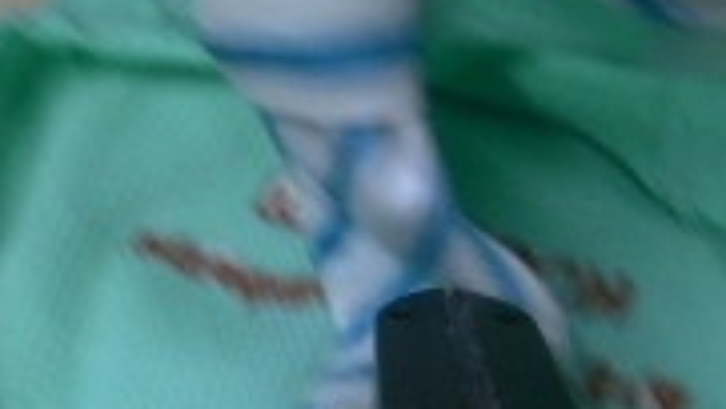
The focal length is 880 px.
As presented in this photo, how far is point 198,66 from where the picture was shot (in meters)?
0.181

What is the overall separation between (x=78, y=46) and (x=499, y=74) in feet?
0.287

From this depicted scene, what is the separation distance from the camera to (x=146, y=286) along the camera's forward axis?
0.154m

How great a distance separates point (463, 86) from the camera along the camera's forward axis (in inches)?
6.61

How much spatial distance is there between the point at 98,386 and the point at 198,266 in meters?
0.027

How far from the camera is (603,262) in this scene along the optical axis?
149 mm

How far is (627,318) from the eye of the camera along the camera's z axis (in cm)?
14.3

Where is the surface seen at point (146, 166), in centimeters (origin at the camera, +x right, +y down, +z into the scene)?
(-4.1, -0.7, 16.9)

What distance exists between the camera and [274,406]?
0.139 m

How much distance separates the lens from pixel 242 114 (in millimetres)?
174

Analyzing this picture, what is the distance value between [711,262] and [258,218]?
79mm

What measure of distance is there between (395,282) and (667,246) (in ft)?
0.200

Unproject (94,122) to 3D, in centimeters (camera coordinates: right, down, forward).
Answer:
(-5.3, -1.6, 17.6)

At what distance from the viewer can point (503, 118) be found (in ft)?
0.551

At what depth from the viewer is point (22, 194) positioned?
6.57 inches

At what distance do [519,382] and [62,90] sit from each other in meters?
0.133

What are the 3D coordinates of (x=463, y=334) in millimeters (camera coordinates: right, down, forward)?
(10, 14, 90)

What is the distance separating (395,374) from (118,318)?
8.3 cm
